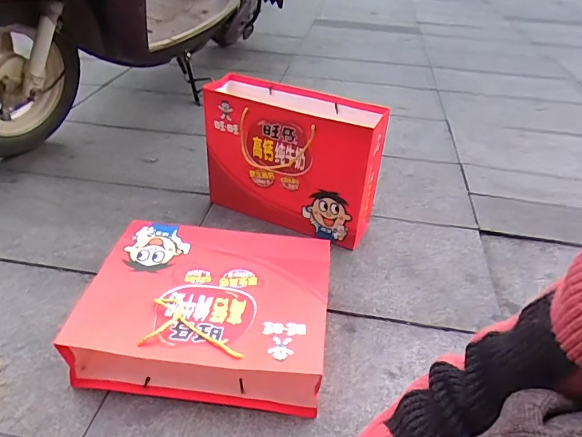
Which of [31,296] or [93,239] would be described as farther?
[93,239]

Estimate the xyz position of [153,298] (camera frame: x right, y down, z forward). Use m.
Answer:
(-0.201, 0.117, 0.655)

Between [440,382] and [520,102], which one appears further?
[520,102]

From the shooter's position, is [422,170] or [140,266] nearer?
[140,266]

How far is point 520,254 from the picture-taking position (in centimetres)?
91.8

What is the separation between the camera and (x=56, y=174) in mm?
1063

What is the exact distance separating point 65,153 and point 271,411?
88.9 cm

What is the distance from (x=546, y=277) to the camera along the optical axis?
0.866m

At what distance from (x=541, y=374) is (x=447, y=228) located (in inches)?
28.83

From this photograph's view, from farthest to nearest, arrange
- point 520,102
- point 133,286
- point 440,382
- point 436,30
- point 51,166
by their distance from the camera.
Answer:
point 436,30
point 520,102
point 51,166
point 133,286
point 440,382

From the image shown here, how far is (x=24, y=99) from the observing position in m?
1.019

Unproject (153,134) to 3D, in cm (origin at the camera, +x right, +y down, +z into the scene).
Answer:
(-39.4, -24.2, 128.1)

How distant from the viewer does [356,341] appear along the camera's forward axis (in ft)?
2.389

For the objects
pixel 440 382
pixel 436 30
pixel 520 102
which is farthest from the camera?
pixel 436 30

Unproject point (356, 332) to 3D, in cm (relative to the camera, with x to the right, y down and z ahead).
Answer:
(11.0, 19.0, 74.4)

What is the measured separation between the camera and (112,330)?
596 mm

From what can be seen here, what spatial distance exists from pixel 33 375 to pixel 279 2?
2.050m

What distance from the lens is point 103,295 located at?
0.638m

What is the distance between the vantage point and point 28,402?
613 mm

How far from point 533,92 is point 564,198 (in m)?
0.731

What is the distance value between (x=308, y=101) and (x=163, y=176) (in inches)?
17.31

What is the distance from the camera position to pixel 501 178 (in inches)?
45.19

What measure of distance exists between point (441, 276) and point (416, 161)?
441mm
